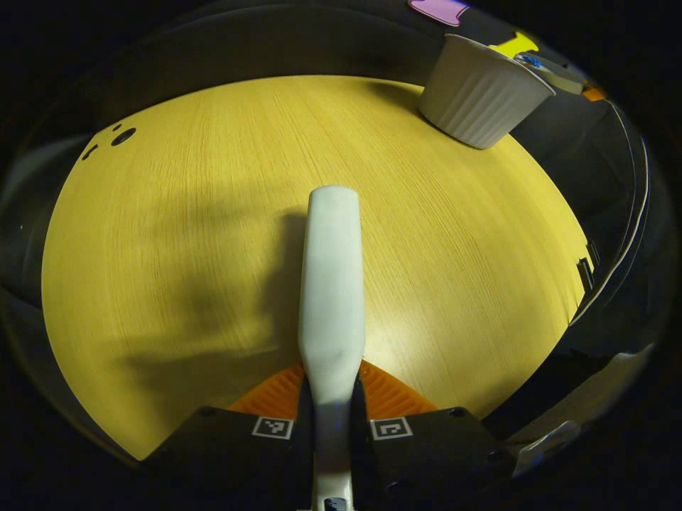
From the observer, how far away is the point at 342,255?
0.13 m

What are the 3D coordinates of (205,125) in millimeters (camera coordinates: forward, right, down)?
(207, -170, -193)

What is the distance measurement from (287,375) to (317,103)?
1.156 feet

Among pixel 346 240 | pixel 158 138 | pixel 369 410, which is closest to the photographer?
pixel 369 410

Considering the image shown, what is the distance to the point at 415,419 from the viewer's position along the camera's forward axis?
65 millimetres

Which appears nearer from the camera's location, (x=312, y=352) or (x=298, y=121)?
(x=312, y=352)

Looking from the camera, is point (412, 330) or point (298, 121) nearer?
point (412, 330)

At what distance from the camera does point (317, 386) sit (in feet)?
0.31

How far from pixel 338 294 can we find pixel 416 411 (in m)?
0.08

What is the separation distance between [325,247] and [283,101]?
280 mm

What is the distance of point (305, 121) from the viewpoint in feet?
0.77

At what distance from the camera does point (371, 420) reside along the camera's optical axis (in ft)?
0.22

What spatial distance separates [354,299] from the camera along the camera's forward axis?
116mm

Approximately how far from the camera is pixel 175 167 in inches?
7.04

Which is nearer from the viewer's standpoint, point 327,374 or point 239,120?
point 327,374

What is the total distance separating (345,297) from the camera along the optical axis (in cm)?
11.6

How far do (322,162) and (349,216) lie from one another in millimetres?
109

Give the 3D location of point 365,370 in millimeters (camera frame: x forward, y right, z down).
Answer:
(116, 15, 76)

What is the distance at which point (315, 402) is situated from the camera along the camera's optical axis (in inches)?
3.57

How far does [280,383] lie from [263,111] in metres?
0.33

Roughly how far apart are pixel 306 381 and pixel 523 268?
29.5 centimetres

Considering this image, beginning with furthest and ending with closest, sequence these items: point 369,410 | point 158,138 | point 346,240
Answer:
point 158,138
point 346,240
point 369,410

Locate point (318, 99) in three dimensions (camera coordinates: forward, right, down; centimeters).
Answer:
(25.8, -2.9, -26.0)
